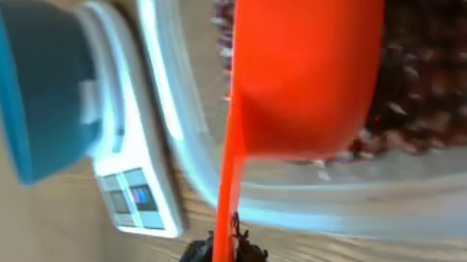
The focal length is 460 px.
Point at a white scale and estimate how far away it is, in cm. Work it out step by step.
Pixel: (127, 150)
Endpoints: (91, 0), (144, 234)
Apparent size = sqrt((144 - 91)^2 + (234 - 0)^2) = 240 px
Physical size: about 21.4 cm
Distance from the camera = focal length * physical size / apparent size = 460 * 21.4 / 240 = 41.0 cm
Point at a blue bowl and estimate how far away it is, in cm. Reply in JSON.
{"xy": [37, 51], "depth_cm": 33.8}
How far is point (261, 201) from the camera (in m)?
0.14
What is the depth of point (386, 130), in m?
0.14
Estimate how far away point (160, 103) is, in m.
0.38
